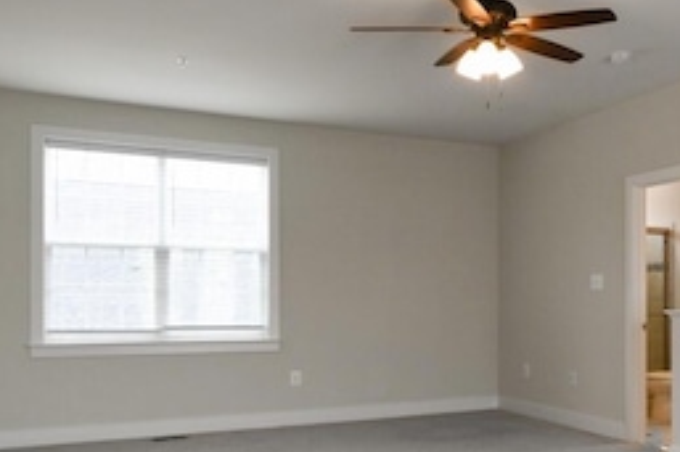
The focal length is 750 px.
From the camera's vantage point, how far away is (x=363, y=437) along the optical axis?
6.01 m

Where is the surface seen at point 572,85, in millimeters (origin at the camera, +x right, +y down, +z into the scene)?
(1713, -1017, 5403)

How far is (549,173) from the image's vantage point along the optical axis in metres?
6.74

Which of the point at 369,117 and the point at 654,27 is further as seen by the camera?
the point at 369,117

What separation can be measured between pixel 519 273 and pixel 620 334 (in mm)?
1663

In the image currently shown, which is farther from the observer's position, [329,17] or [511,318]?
[511,318]

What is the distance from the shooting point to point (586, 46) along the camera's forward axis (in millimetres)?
4545

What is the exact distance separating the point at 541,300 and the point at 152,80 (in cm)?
363

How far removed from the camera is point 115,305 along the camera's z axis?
6.53 m

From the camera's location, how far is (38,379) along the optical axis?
20.6 feet

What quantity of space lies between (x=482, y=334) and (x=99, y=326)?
342 centimetres

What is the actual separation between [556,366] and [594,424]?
0.73m

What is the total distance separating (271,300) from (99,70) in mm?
2244

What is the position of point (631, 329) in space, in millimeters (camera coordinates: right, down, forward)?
(2260, 792, 5476)

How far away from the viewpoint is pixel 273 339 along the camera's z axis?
6.81m

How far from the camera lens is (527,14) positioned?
420cm

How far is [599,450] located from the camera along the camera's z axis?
5.03 metres

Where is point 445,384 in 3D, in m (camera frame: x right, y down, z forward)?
(1.06, 1.57, 7.25)

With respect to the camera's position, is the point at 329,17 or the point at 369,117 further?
the point at 369,117

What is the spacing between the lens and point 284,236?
6939 mm

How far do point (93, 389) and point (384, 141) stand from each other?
3284mm
